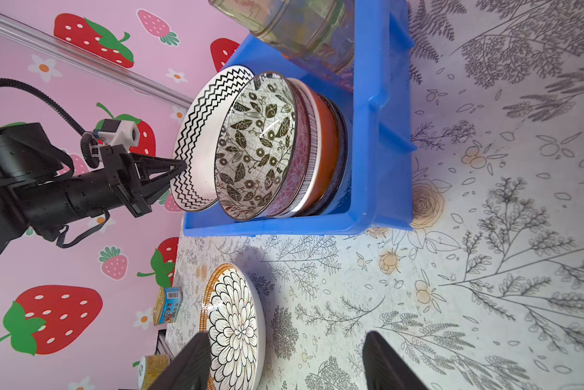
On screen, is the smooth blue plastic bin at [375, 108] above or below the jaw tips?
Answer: The smooth blue plastic bin at [375, 108] appears above the jaw tips in the picture.
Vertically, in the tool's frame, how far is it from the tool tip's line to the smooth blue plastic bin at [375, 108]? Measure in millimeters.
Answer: Shift 72 millimeters up to line up.
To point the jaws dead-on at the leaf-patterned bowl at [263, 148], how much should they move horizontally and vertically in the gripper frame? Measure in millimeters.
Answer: 23 millimeters left and 24 millimeters up to line up with the leaf-patterned bowl at [263, 148].
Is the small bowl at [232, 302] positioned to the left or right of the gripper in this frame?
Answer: Going by the photo, left.
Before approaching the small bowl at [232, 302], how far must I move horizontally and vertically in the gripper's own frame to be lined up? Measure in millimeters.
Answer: To center the small bowl at [232, 302] on the tool axis, the gripper moves 94 millimeters left and 247 millimeters down.
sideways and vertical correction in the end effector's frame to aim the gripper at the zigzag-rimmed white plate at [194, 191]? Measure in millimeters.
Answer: To center the zigzag-rimmed white plate at [194, 191] on the tool axis, the gripper moves 144 millimeters left and 63 millimeters down.
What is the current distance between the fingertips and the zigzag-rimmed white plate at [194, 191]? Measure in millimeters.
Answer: Approximately 337 millimeters.
